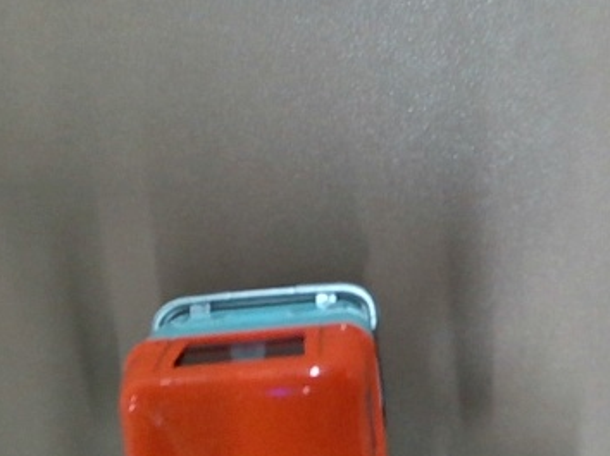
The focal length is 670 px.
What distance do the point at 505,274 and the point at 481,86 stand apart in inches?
1.77

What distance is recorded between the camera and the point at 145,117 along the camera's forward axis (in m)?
0.16

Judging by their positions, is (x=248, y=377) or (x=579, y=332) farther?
(x=579, y=332)

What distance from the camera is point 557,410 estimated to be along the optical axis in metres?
0.16

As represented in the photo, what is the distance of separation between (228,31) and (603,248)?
103 millimetres

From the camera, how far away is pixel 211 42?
159mm

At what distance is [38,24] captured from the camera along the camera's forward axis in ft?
0.53

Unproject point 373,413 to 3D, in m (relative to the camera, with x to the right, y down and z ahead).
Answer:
(0.012, 0.034, 0.119)

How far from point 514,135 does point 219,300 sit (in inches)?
3.11

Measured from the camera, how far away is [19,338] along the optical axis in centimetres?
16.7

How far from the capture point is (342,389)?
0.366 ft

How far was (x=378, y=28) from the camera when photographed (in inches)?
6.16

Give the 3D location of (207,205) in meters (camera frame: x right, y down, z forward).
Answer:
(-0.023, -0.005, 0.162)

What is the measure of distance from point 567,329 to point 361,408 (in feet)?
0.23

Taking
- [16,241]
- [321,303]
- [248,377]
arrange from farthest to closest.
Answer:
[16,241]
[321,303]
[248,377]

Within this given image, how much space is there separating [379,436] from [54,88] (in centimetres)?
10.9

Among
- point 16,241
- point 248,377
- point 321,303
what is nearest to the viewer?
point 248,377

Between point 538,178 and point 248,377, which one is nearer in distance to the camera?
point 248,377

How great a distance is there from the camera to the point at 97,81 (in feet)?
0.53

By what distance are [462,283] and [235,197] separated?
0.192 ft

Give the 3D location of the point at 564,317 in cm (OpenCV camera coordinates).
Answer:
(6.4, 2.2, 15.8)

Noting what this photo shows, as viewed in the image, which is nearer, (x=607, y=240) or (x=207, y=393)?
(x=207, y=393)

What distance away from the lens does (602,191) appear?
0.16m
